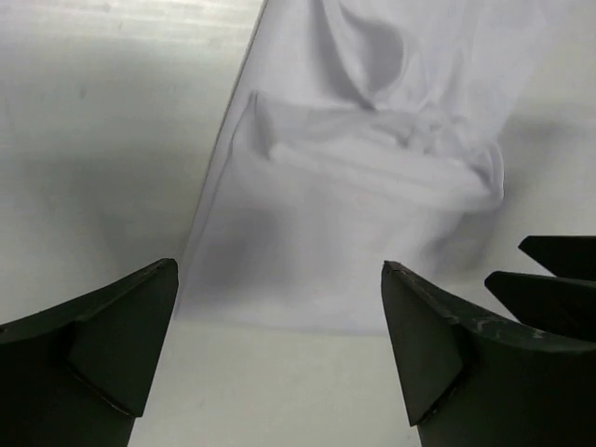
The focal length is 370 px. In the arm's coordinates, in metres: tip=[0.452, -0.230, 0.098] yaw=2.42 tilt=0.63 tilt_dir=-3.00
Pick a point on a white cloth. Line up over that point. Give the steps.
White cloth: pixel (365, 149)
Where the gripper would land: (223, 204)
Offset right in the image ≈ 0.095 m
Offset up in the image ≈ 0.025 m
Image right, in the arm's axes = (cos(yaw), sin(yaw)) = (cos(2.42), sin(2.42)) = (-0.751, 0.661)
Image up, in the arm's axes = (-sin(yaw), cos(yaw)) = (-0.661, -0.751)
Move = offset right × image right + offset up × image up = 0.095 × (-0.751, 0.661) + 0.025 × (-0.661, -0.751) = (-0.088, 0.044) m
Goal = tip + move = (0.452, -0.230) + (-0.088, 0.044) = (0.364, -0.186) m
Length of the move = √((-0.088)² + 0.044²) = 0.098 m
Lined up already (within 0.02 m)? 0.098 ≥ 0.02, so no
